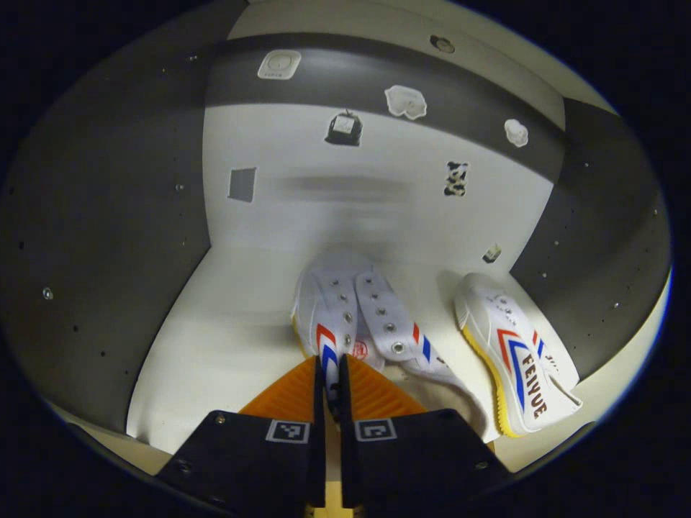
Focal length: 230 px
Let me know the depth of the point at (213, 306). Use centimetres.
19.0
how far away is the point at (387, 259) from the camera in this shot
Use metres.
0.327
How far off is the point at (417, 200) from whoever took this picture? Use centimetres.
26.5
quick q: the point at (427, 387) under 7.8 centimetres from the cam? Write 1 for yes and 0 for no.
0
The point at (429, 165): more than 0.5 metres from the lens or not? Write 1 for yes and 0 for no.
0
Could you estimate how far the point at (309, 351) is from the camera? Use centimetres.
14.1
